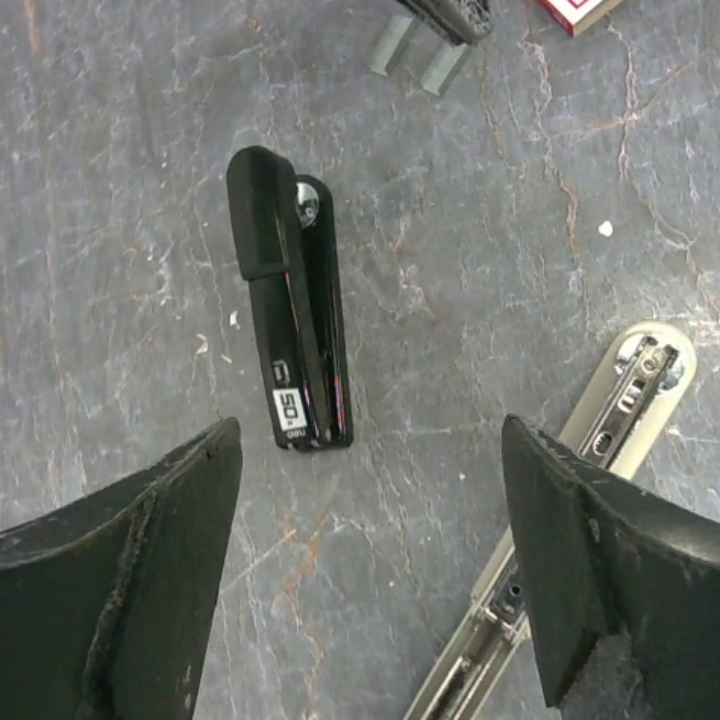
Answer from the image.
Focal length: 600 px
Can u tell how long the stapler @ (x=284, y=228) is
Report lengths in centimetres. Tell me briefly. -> I'd say 14.4 cm.
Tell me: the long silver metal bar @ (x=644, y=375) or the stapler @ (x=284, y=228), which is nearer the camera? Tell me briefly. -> It looks like the long silver metal bar is nearer.
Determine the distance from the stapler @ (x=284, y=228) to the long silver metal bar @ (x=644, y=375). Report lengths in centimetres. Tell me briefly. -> Best guess: 17.0 cm.
